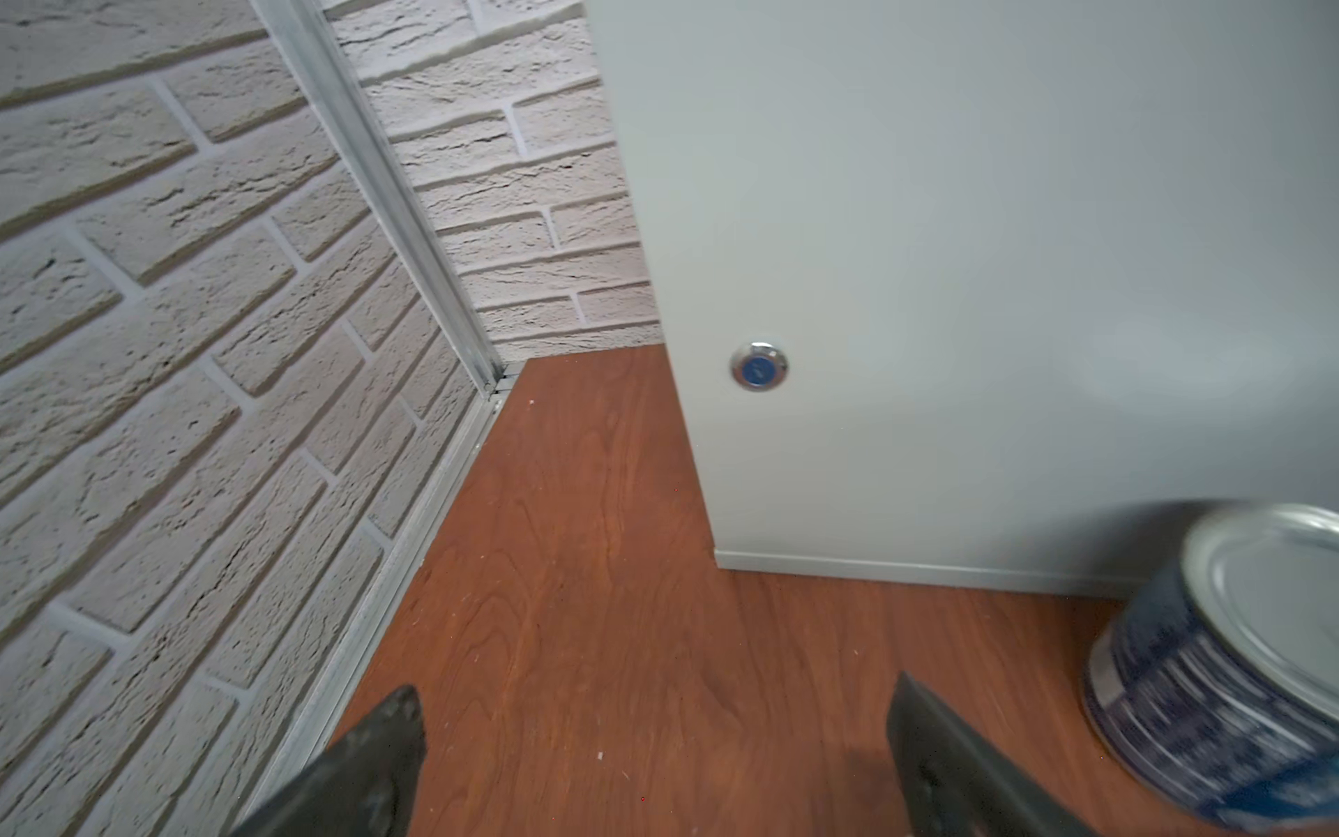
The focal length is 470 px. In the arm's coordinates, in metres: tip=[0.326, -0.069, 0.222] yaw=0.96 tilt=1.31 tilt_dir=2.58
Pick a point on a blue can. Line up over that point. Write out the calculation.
Blue can: at (1211, 675)
Going straight down, the gripper lands: below the image
Error right in the image: about 0.184 m
Error up in the image: about 0.035 m
Image right, in the arm's axes = (cos(yaw), sin(yaw)) = (cos(0.96), sin(0.96)) = (0.574, 0.819)
Image up, in the arm's axes = (-sin(yaw), cos(yaw)) = (-0.819, 0.574)
Move = error right * image right + error up * image up = 0.184 * (0.574, 0.819) + 0.035 * (-0.819, 0.574) = (0.077, 0.171) m
Goal = tip + move = (0.326, -0.069) + (0.077, 0.171) = (0.403, 0.102) m
Length of the move = sqrt(0.077^2 + 0.171^2) = 0.188 m
Lined up before the move (within 0.02 m)? 0.188 >= 0.02, so no
